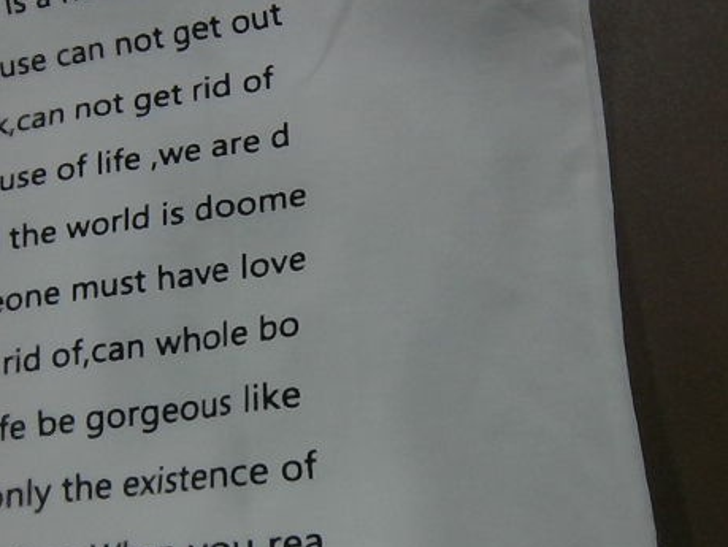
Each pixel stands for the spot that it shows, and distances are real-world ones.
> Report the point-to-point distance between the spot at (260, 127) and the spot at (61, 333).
Roughly 9.7 centimeters in a straight line.
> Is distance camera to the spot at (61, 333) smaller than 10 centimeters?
No
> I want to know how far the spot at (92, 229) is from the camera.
26.0 centimeters, roughly.
